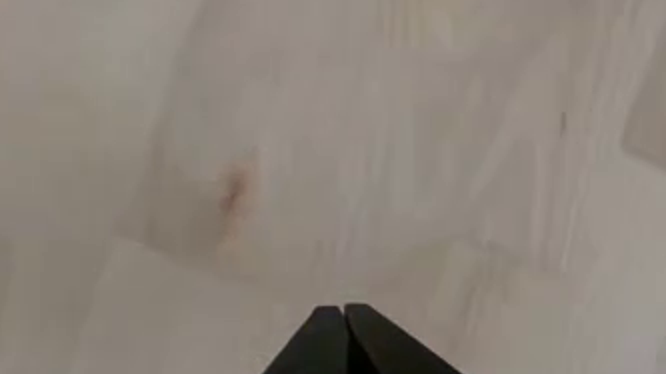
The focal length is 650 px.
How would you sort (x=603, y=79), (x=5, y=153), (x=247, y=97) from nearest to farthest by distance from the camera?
(x=5, y=153)
(x=247, y=97)
(x=603, y=79)

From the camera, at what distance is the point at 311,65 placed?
0.594ft

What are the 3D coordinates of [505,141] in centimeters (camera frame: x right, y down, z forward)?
(5.2, -1.4, 20.4)

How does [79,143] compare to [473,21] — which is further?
[473,21]

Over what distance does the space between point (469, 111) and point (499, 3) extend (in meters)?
0.03

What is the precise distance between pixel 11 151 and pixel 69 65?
0.085 ft

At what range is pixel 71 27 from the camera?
0.16m

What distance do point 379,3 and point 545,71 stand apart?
0.192 ft

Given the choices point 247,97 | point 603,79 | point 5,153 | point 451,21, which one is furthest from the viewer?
point 603,79

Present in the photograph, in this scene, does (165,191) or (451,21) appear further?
(451,21)

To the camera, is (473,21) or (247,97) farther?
(473,21)

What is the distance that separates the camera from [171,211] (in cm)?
17.0

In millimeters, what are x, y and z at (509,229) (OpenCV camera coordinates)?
(54, 13, 207)

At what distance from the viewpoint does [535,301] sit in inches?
8.33

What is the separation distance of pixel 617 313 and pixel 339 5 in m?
0.14

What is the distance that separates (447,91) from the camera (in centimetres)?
19.6

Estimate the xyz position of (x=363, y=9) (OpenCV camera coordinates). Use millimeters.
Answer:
(8, -50, 186)

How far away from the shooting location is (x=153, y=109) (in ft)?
0.55

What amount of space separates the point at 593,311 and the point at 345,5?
129mm

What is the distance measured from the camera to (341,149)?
18.6cm

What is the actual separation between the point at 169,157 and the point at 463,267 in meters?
0.10

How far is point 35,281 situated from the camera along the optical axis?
0.16 metres

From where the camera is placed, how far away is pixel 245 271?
0.583 ft
